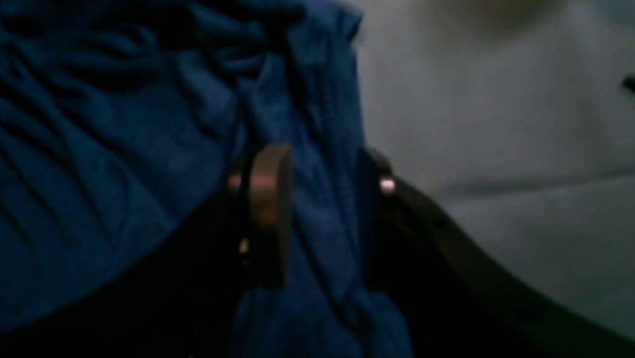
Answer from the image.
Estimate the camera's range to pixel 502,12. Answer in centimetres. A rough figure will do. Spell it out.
twenty centimetres

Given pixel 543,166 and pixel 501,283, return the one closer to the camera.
pixel 501,283

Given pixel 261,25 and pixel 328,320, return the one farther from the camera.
pixel 261,25

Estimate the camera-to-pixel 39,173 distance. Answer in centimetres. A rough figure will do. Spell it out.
twenty-four centimetres

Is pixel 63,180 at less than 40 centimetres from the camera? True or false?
true

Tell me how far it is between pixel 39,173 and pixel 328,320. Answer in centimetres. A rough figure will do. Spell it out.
twenty-three centimetres

